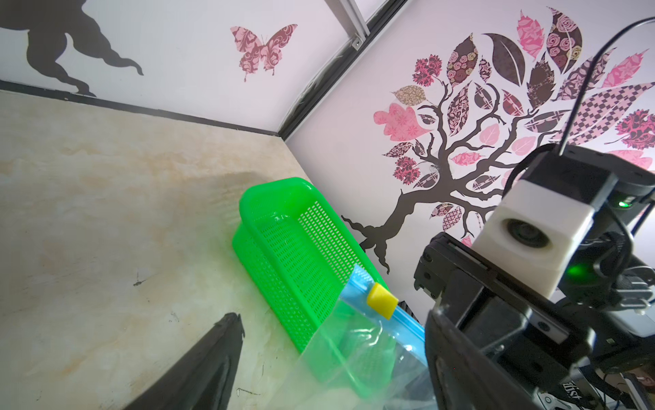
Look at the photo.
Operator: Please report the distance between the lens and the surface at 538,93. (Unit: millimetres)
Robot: 599
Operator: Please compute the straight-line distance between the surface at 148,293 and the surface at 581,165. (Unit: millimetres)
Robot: 408
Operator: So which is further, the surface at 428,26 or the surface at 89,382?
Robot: surface at 428,26
